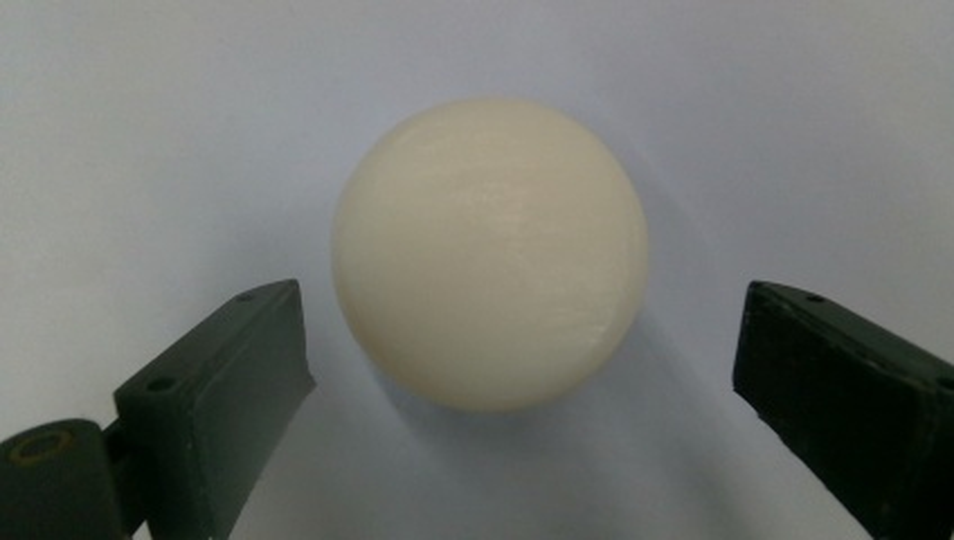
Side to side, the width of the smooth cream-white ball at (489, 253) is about 6 cm.
